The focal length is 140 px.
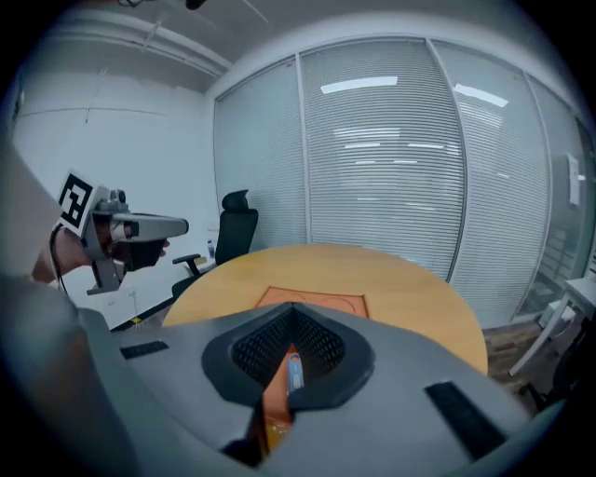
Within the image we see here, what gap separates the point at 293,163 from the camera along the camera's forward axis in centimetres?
101.2

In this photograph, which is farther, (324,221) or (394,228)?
(324,221)

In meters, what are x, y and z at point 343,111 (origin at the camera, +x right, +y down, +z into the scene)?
(0.311, -0.848, 0.751)

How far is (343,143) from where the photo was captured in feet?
2.695

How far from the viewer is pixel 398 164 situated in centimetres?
71.2

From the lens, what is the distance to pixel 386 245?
867 millimetres

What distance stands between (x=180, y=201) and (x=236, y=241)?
96.0 centimetres

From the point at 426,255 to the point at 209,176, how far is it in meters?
2.190

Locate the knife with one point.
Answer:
(293, 371)

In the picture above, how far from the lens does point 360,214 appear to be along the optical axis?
0.899 metres

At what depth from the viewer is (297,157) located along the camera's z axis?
3.247ft

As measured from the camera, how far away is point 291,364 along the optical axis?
0.201 m

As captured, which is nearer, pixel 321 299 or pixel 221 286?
pixel 321 299

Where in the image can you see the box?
(312, 300)

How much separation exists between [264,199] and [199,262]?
100.8 centimetres

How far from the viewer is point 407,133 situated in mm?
627

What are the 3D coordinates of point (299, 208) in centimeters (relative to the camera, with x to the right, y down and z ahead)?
(1.4, -21.3, 109.0)

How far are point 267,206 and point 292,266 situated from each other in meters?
0.740

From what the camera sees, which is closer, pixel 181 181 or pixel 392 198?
pixel 392 198
